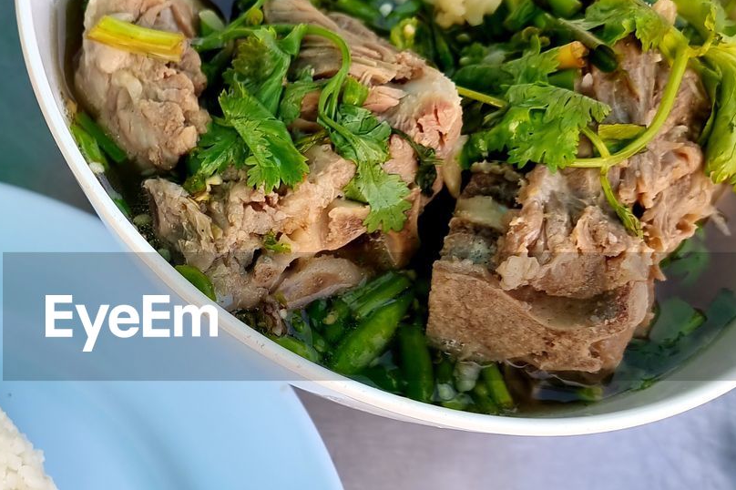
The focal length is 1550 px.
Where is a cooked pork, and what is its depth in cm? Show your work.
Position in the image: (524, 306)
Edge pixels: (447, 236), (619, 360)
Apparent size = √((619 - 447)² + (360 - 236)²) = 212 px
Actual size ≈ 6.0 cm
Depth = focal length × actual size / apparent size = 1550 × 6.0 / 212 = 43.9 cm
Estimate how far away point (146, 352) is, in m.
0.46
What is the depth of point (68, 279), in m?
0.46
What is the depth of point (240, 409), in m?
0.45
